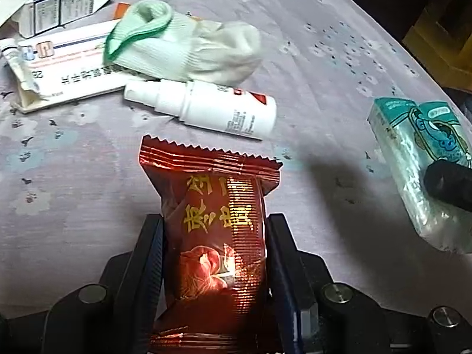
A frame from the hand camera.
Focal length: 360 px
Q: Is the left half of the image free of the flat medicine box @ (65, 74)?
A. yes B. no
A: B.
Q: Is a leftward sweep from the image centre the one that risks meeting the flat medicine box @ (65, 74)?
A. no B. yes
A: B.
